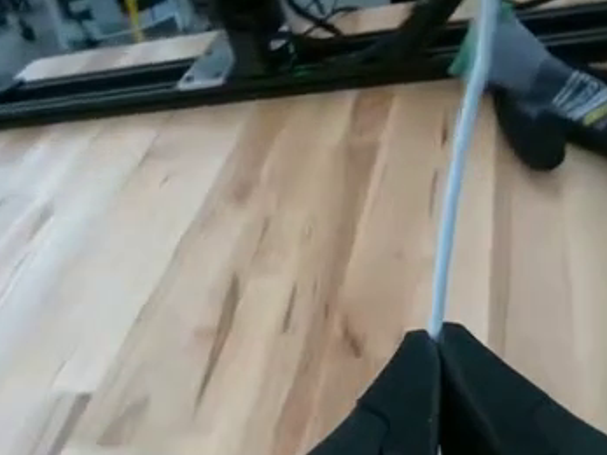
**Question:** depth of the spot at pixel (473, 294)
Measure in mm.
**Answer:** 305

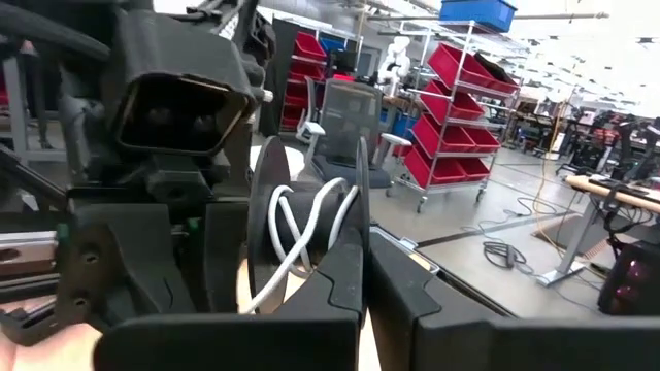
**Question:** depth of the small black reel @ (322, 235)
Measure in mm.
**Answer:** 124

